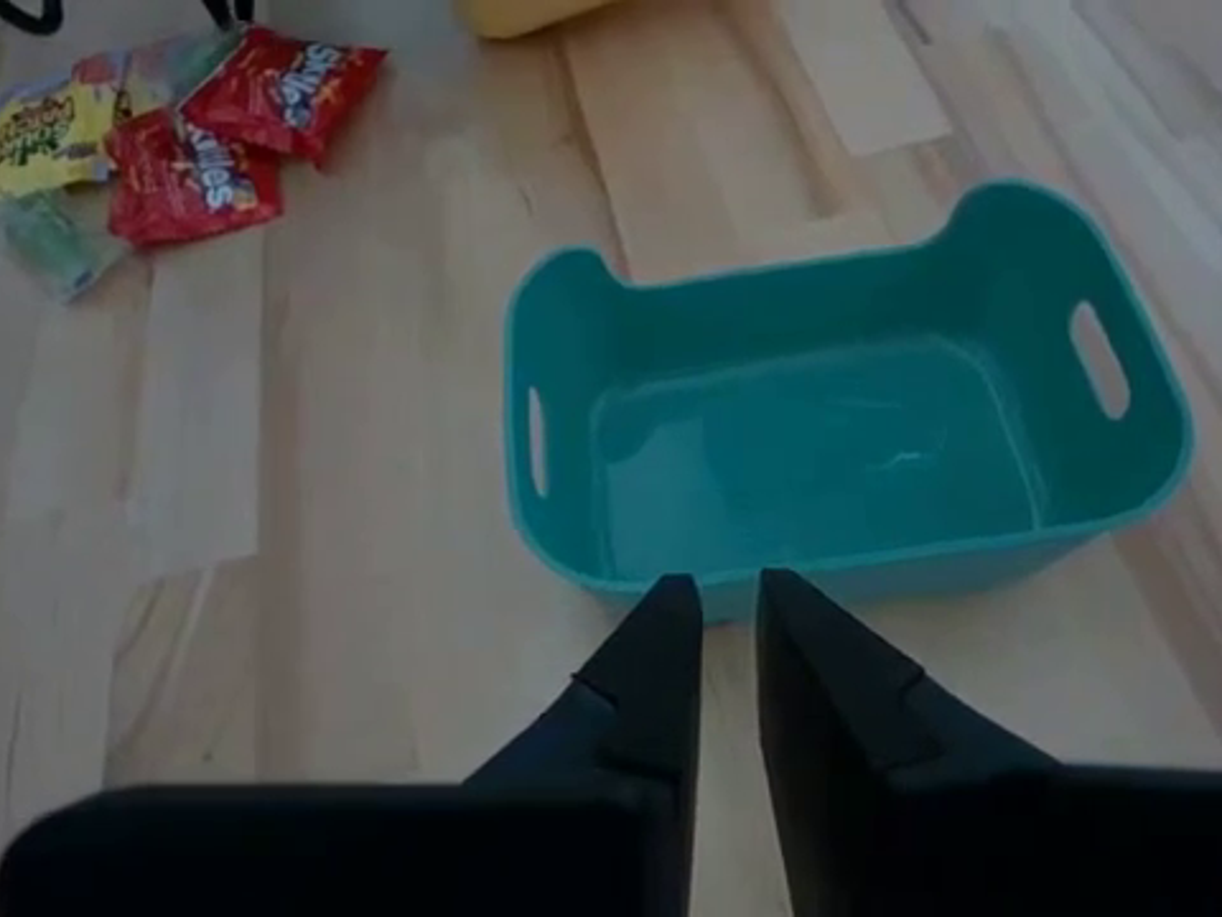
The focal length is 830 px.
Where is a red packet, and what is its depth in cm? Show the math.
Location: (291, 87)
Edge pixels: (219, 66), (355, 109)
Size in pixels = sqrt((355 - 219)^2 + (109 - 66)^2) = 143 px
Actual size ≈ 6.0 cm
Distance from the camera = focal length * actual size / size in pixels = 830 * 6.0 / 143 = 34.8 cm
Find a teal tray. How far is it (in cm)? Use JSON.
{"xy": [833, 419], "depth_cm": 25.7}
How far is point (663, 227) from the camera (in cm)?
30.8
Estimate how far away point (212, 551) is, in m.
0.267
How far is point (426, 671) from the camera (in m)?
0.239
